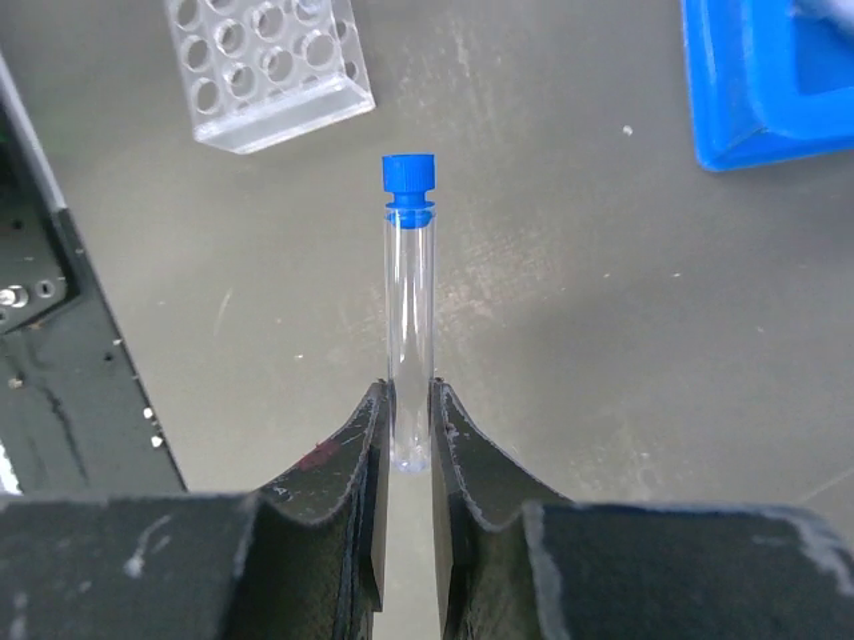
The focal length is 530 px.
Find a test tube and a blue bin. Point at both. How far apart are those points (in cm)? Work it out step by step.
Test tube: pixel (407, 174), depth ≈ 12.0 cm
Blue bin: pixel (769, 66), depth ≈ 12.8 cm
Difference in the image plane ≈ 9.4 cm
Depth difference = 12.8 - 12.0 = 0.8 cm
Distance = √(difference in the image plane² + depth difference²) = √(9.4² + 0.8²) = 9.4 cm
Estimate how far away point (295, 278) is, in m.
0.264
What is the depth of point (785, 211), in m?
0.203
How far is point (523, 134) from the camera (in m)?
0.226
